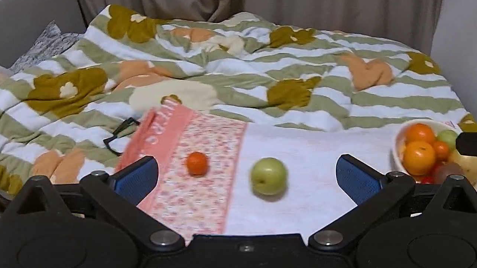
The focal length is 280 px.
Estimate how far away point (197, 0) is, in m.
1.429
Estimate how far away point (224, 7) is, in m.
1.415
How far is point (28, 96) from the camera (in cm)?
74.2
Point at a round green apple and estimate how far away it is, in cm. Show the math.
Pixel: (268, 173)
Edge pixels: (268, 157), (268, 195)
Apparent size = 195 - 157 = 38 px
Real size ≈ 5.4 cm
Distance = focal length * real size / apparent size = 280 * 5.4 / 38 = 39.8 cm
